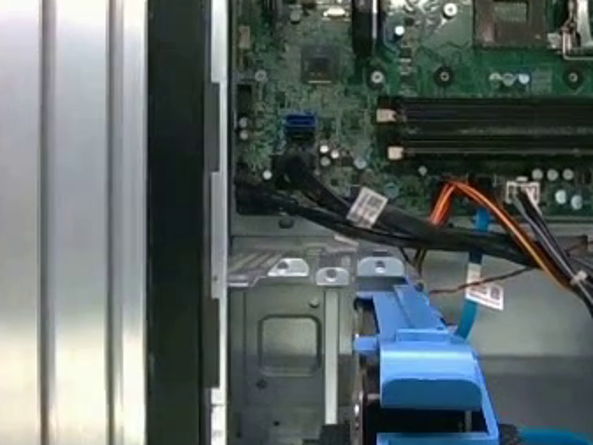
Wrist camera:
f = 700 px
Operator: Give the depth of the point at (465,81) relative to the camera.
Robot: About 393 millimetres.
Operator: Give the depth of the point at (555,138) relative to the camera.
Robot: About 382 millimetres.
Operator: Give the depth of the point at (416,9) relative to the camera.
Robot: About 393 millimetres.
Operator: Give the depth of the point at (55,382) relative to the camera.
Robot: About 435 millimetres.
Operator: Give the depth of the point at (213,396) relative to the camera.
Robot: About 256 millimetres.
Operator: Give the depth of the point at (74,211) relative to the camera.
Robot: About 431 millimetres.
